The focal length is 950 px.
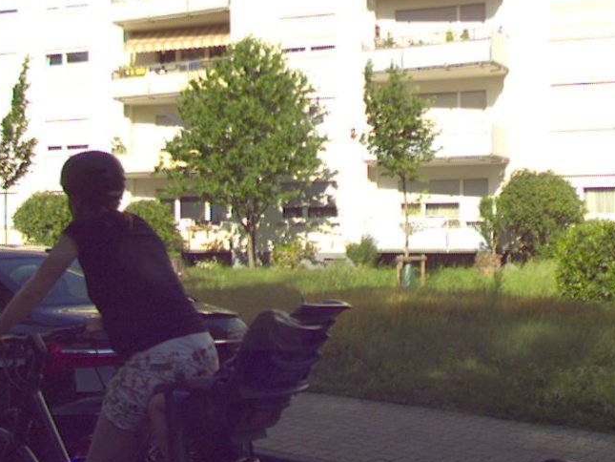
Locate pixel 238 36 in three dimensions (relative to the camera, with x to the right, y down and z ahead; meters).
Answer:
(-2.38, -6.56, 32.85)

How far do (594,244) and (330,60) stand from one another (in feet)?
60.0

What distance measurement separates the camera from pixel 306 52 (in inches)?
1268

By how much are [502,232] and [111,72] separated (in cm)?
1729

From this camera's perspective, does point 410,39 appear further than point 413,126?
Yes

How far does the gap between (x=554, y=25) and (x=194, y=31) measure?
493 inches

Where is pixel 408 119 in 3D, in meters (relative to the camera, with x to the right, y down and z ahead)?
(2.05, -2.18, 19.33)

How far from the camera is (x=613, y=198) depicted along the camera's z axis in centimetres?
2921

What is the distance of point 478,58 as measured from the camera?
28.7 metres

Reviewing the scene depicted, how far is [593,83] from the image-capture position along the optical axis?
96.0 feet

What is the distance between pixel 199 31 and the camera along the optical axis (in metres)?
34.0

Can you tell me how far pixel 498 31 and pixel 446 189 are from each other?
5152 mm

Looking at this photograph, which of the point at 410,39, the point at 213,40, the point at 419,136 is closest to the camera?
the point at 419,136

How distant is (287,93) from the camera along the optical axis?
29.9m

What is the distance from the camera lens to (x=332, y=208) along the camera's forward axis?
31.9m

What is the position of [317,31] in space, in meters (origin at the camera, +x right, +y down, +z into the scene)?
(0.34, -6.55, 32.11)

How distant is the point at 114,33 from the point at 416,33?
37.4 feet

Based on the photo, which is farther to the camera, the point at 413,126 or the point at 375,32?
the point at 375,32

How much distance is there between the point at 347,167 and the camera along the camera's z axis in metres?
31.6

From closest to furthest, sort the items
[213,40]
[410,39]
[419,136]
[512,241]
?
[419,136] < [512,241] < [410,39] < [213,40]

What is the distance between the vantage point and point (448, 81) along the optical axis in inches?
1151

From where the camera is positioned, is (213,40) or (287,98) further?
(213,40)

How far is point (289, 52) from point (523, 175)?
886 cm
